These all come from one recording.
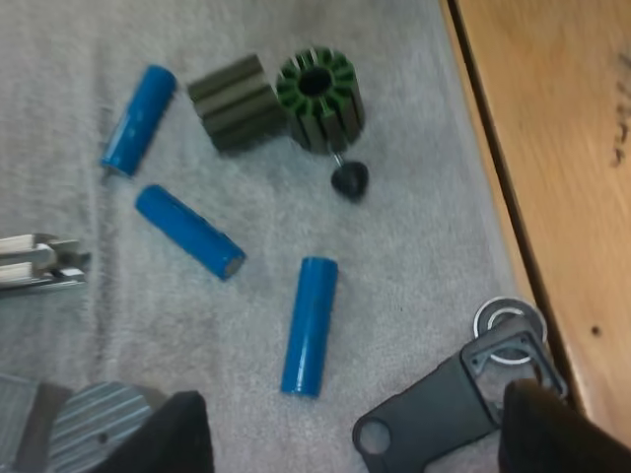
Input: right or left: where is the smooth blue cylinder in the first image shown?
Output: Left.
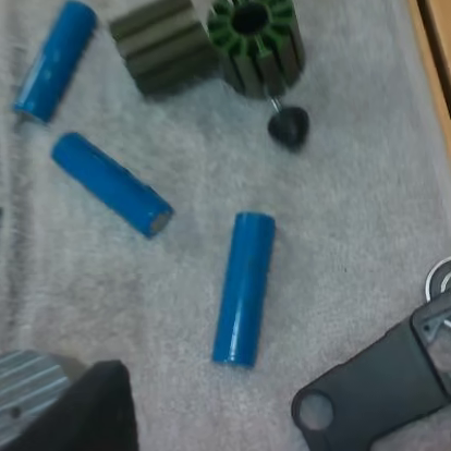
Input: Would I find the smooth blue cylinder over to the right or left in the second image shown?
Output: Left.
